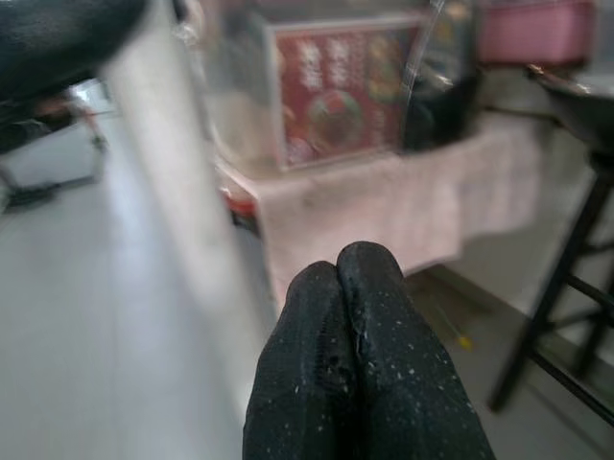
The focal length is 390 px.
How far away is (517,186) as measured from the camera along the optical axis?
827 millimetres

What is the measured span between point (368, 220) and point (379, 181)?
7.2 centimetres

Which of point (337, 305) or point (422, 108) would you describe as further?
point (422, 108)

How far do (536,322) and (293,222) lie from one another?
591 mm

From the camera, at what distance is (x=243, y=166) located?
623 millimetres

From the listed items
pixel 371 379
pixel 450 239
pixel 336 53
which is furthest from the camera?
pixel 450 239

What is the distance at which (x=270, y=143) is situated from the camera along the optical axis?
1.963 ft

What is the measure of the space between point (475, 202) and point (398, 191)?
0.219 metres

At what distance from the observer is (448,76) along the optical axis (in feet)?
2.140

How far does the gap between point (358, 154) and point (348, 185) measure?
0.185ft

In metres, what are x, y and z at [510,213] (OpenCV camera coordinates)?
(0.450, -0.029, 0.862)

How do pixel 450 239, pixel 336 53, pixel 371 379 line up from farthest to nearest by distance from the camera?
pixel 450 239 → pixel 336 53 → pixel 371 379

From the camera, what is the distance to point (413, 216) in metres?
0.720

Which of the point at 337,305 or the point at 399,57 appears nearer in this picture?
the point at 337,305

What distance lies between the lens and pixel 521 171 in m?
0.815

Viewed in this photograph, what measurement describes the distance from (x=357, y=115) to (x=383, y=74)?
0.073 meters

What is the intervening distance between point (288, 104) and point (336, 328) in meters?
0.538

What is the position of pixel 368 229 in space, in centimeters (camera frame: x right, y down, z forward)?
(10.9, 0.6, 68.8)

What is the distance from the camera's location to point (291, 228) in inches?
24.38

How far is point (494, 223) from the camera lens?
85.1cm

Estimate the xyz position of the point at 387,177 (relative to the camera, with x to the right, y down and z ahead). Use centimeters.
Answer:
(13.5, -8.1, 65.7)

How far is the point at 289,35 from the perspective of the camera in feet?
1.727

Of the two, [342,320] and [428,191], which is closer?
[342,320]
